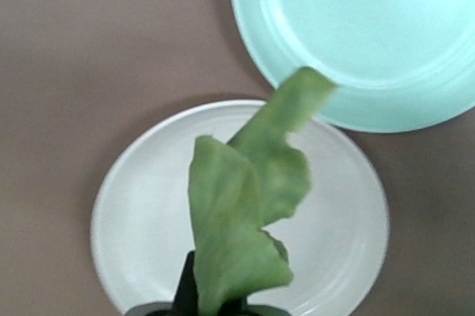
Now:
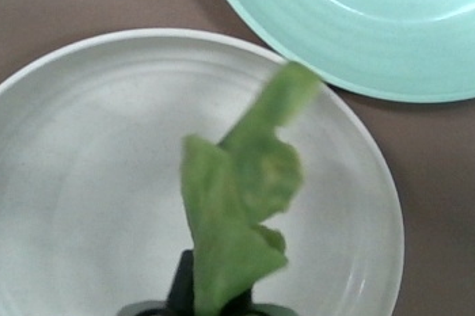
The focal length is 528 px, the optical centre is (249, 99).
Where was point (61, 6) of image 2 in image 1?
[161, 84]
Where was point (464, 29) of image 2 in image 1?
[421, 80]
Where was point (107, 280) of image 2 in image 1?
hidden
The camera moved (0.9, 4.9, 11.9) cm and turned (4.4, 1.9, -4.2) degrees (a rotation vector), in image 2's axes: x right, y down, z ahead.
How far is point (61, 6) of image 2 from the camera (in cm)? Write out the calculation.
Match in image 1: (161, 84)
Lens distortion: small
Without the rotation = (161, 84) rotated by (-4.4, -1.9, 4.2) degrees = (143, 117)
Parallax in y = 117 − 6 = 111 px
Pixels from centre = 117 − 99 = 18 px
Depth = (focal length × move down − pixels from centre × move ahead) ÷ parallax = (528 × 4.9 − 18 × 11.9) ÷ 111 = (2587.2 − 214.2) ÷ 111 = 2373 ÷ 111 = 21.4 cm
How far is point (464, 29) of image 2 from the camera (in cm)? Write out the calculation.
Match in image 1: (421, 80)
Lens distortion: small
Without the rotation = (421, 80) rotated by (-4.4, -1.9, 4.2) degrees = (401, 132)
Parallax in y = 132 − 29 = 103 px
Pixels from centre = 132 − 99 = 33 px
Depth = (focal length × move down − pixels from centre × move ahead) ÷ parallax = (528 × 4.9 − 33 × 11.9) ÷ 103 = (2587.2 − 392.7) ÷ 103 = 2194.5 ÷ 103 = 21.3 cm
